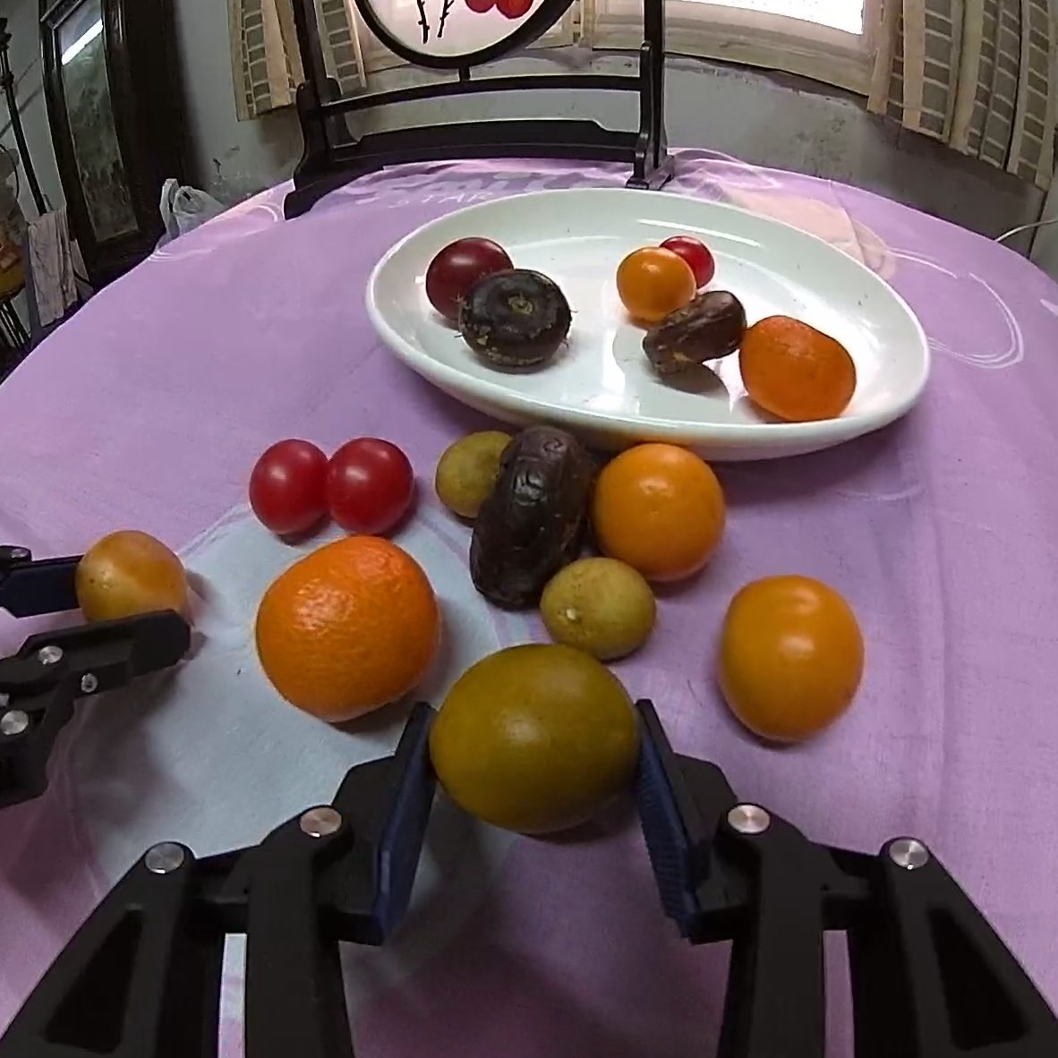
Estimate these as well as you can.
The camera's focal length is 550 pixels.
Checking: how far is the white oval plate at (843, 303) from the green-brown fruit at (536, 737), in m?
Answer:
About 0.275 m
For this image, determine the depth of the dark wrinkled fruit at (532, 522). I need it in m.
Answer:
About 0.126 m
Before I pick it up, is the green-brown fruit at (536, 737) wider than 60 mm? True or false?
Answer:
False
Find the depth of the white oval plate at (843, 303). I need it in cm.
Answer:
About 23.3 cm
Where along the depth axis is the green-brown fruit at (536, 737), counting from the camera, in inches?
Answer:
About 3.7 in
